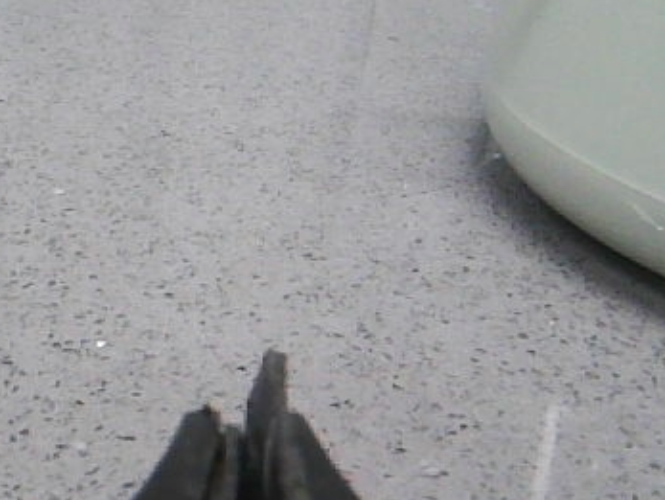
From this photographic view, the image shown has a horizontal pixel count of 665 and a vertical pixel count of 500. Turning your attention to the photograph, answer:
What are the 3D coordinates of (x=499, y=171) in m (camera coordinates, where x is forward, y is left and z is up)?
(0.376, -0.065, 0.031)

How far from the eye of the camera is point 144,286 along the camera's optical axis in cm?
26.3

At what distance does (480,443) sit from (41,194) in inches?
6.46

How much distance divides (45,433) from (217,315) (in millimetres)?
65

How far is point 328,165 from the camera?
35.7 centimetres

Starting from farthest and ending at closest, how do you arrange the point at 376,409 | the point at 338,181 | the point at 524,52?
the point at 338,181 > the point at 524,52 > the point at 376,409

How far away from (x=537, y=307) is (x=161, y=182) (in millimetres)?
132

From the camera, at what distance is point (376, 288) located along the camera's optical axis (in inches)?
11.09

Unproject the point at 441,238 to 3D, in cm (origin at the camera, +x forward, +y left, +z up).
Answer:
(31.7, -3.6, 0.4)

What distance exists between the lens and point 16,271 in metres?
0.26

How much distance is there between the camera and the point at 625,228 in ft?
0.94

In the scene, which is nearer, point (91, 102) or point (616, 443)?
point (616, 443)

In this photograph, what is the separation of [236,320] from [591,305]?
0.11 m

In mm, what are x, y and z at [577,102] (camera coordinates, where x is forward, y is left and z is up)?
(291, -73, 44)

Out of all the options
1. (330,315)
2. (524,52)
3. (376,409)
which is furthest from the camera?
(524,52)

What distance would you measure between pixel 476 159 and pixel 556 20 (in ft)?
0.30

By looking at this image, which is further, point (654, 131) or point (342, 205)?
point (342, 205)

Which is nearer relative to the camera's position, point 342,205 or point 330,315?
point 330,315

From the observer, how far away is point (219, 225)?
0.989ft

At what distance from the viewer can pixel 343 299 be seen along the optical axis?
27.3 centimetres

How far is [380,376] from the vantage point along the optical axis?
0.24 metres

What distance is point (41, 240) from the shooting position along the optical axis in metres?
0.28

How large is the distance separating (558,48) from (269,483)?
22.2 centimetres
